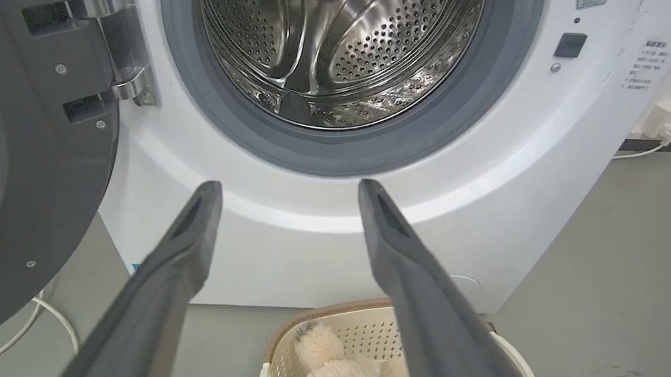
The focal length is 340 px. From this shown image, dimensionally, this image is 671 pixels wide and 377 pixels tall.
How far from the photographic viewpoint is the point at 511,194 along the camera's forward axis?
0.424 metres

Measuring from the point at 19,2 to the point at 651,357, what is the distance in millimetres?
961

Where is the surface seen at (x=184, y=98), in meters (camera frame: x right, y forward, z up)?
(-0.161, 0.342, 0.095)

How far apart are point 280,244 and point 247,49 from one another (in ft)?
0.869

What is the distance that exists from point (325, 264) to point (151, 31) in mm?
367

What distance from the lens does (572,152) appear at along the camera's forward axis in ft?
1.268

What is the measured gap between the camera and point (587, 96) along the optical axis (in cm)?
34.9

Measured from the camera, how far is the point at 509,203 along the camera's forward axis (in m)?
0.434

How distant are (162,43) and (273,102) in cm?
16.9

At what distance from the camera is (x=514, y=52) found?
0.326 m

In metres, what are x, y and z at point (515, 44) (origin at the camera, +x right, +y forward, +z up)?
(0.165, 0.322, 0.133)

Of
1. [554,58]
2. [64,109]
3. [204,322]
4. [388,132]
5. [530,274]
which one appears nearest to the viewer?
[64,109]

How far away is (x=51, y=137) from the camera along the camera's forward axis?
0.256 meters

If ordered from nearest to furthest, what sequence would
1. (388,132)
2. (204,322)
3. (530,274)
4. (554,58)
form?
1. (554,58)
2. (388,132)
3. (204,322)
4. (530,274)

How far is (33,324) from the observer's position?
54.5cm

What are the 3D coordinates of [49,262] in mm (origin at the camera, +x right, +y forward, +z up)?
(-283, 311, -75)

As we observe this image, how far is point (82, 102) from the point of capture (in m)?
0.269

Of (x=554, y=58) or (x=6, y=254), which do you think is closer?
(x=6, y=254)

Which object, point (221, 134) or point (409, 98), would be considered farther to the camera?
point (409, 98)

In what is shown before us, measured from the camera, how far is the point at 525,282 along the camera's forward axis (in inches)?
28.15

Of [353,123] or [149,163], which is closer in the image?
[149,163]

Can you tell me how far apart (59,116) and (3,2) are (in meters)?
0.089

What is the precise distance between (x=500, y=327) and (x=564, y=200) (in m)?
0.306
